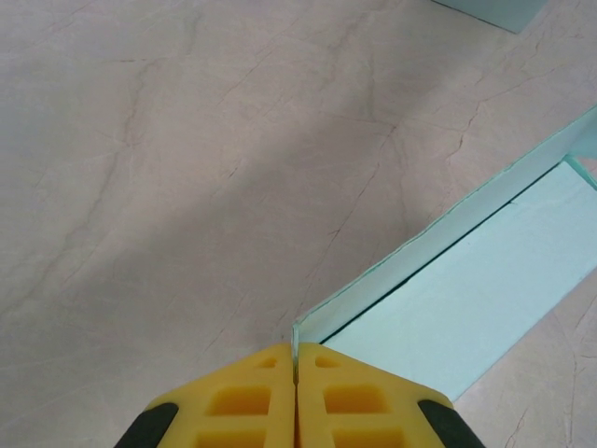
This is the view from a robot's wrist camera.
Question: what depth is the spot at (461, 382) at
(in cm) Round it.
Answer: 11 cm

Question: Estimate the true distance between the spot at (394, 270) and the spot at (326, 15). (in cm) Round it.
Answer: 27 cm

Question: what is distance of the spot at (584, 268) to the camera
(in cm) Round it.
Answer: 13 cm

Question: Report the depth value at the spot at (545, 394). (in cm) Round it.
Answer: 23 cm

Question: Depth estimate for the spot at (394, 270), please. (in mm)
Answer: 110 mm

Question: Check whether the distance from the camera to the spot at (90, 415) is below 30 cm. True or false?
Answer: true

